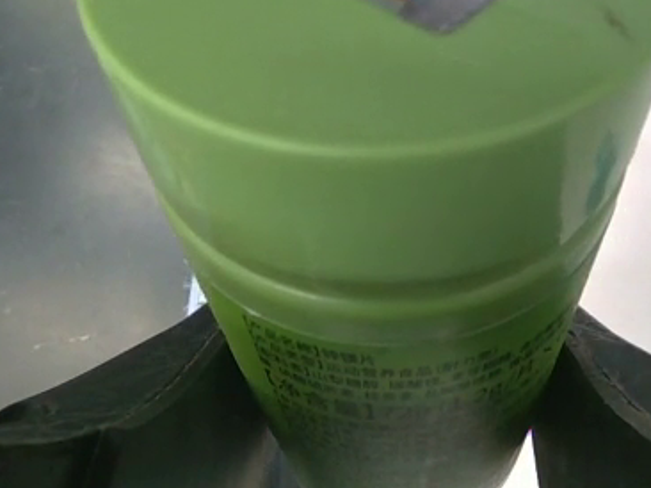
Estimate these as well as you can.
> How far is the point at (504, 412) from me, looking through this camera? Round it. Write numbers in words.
nine centimetres
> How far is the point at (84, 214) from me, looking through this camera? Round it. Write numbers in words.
fifty-one centimetres
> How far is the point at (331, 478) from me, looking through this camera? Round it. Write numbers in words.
eleven centimetres
